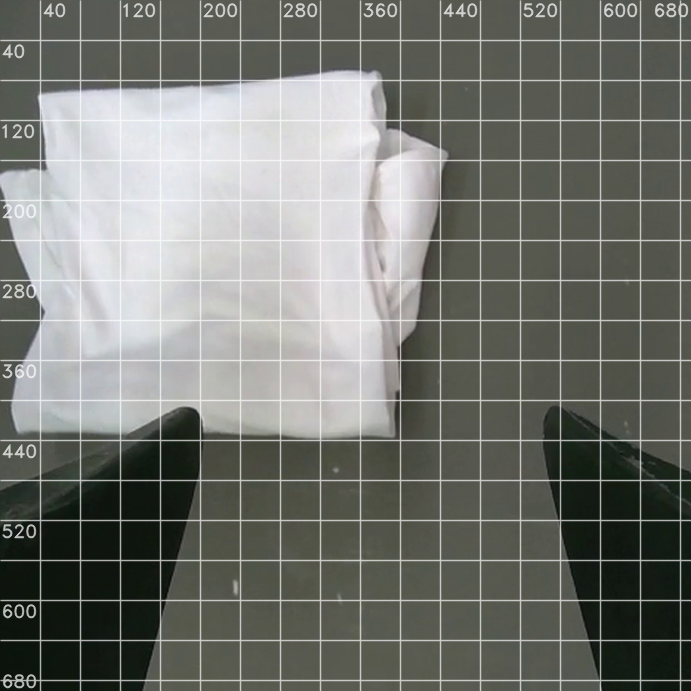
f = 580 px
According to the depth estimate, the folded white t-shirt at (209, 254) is 35cm from the camera.
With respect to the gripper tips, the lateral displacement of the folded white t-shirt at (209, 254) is 10cm left.
